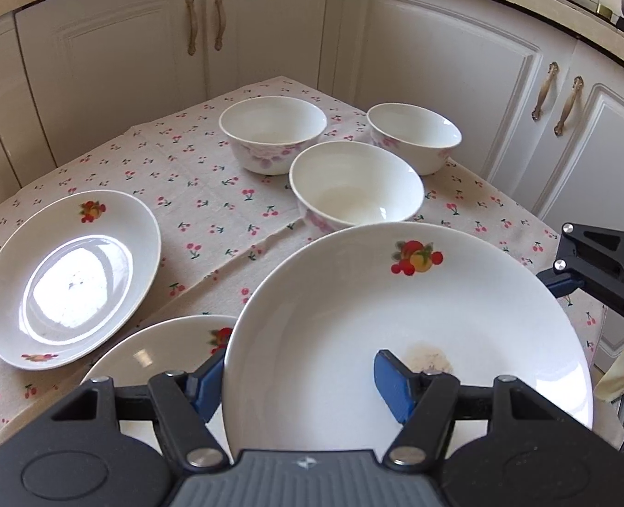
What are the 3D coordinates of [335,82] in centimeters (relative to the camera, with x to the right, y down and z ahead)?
(6.9, -50.1, 92.2)

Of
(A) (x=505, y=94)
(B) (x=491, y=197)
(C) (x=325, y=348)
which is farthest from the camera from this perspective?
(A) (x=505, y=94)

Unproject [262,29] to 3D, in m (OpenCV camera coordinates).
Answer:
(-0.115, -0.542, 0.700)

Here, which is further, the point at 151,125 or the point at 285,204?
the point at 151,125

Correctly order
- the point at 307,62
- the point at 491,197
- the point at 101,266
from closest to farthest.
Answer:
the point at 101,266
the point at 491,197
the point at 307,62

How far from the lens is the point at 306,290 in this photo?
16.5cm

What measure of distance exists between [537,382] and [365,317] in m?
0.102

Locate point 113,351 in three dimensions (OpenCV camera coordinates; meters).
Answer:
(-0.122, 0.058, 0.181)

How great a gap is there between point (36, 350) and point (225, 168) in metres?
0.259

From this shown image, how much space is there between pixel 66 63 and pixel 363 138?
0.537 m

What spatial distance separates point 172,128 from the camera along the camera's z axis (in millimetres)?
412

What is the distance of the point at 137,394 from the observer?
85 millimetres

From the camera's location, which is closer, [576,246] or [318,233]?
[576,246]

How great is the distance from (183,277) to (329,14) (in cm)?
87.3

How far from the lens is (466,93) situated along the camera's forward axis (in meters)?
0.669

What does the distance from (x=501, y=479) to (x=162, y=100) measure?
786 mm

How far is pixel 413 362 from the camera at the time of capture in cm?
16.0

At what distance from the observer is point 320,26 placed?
81.1 cm

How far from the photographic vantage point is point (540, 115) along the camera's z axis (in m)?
0.563

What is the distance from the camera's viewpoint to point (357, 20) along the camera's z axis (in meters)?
0.744

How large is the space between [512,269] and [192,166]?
1.070 feet

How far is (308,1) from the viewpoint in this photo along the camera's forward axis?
0.724 metres

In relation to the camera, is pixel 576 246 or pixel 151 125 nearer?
pixel 576 246
